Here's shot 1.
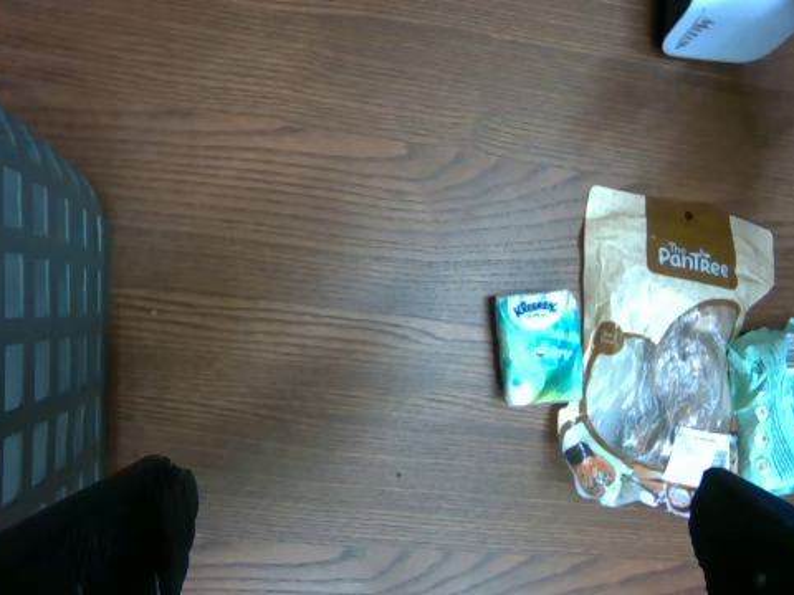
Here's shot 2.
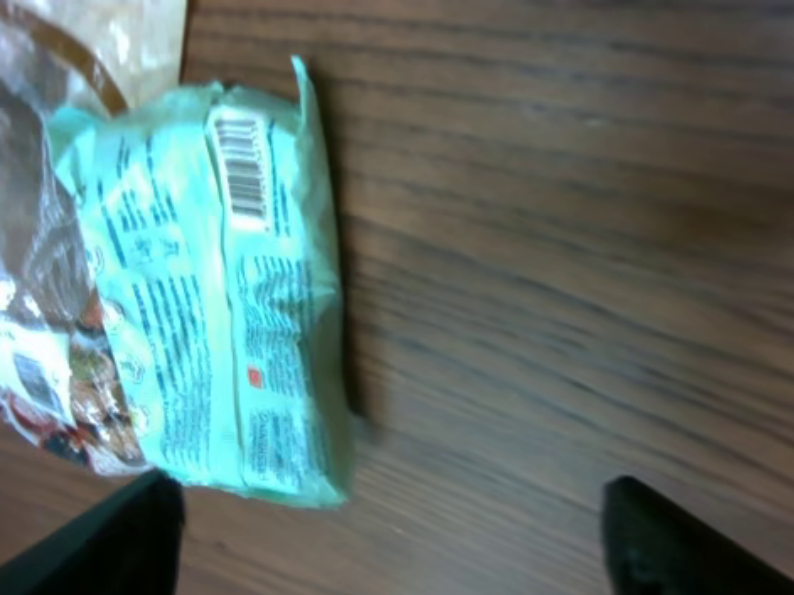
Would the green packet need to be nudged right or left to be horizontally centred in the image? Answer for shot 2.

right

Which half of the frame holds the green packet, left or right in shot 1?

right

